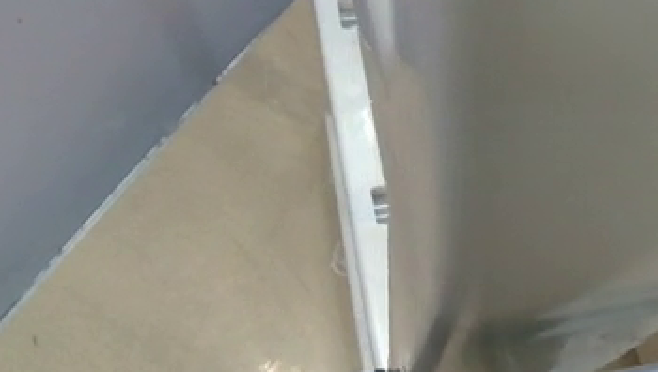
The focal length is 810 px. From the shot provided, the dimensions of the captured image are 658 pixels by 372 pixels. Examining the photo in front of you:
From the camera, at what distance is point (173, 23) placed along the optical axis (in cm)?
43.7

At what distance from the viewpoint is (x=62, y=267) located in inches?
16.46

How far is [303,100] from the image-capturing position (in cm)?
44.5

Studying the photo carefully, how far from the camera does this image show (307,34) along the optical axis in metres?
0.459

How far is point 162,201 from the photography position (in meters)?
0.428

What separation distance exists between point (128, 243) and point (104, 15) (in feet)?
0.352

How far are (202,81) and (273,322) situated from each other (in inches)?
5.46

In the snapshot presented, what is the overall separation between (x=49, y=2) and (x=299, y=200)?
141mm

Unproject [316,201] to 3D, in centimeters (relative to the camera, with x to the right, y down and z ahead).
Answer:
(-0.4, 0.9, 42.4)

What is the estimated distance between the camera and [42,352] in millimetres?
403

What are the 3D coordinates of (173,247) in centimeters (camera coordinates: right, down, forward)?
(-7.3, 3.1, 41.9)

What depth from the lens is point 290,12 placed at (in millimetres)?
464

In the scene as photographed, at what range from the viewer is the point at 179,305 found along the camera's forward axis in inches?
16.05

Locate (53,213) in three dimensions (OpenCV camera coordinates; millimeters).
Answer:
(-131, 15, 428)

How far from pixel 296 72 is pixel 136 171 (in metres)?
0.097

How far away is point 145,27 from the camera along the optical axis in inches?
16.47

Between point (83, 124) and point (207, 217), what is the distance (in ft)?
0.238
